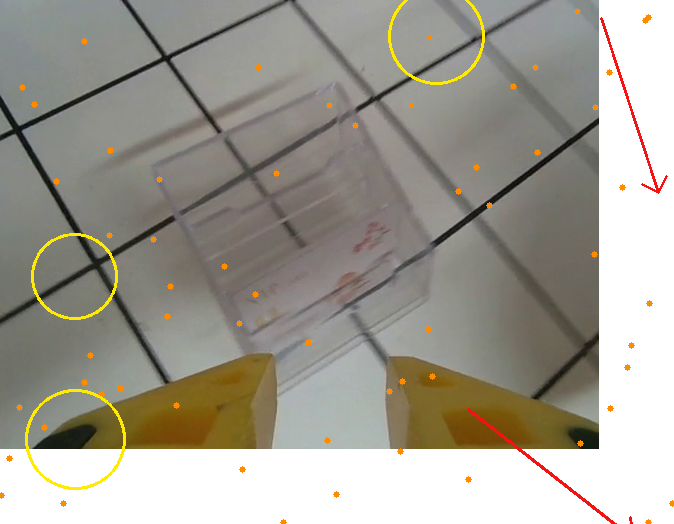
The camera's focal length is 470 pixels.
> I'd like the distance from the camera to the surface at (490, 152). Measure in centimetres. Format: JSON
{"result_cm": 30.3}
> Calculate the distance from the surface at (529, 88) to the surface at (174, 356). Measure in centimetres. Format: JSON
{"result_cm": 29.2}
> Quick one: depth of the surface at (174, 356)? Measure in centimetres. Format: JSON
{"result_cm": 25.1}
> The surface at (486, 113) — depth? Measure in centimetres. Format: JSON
{"result_cm": 31.3}
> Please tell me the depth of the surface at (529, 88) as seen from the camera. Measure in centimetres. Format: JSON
{"result_cm": 32.2}
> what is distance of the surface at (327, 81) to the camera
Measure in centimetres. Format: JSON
{"result_cm": 31.3}
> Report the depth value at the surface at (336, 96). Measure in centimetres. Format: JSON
{"result_cm": 30.7}
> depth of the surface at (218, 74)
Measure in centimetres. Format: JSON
{"result_cm": 30.9}
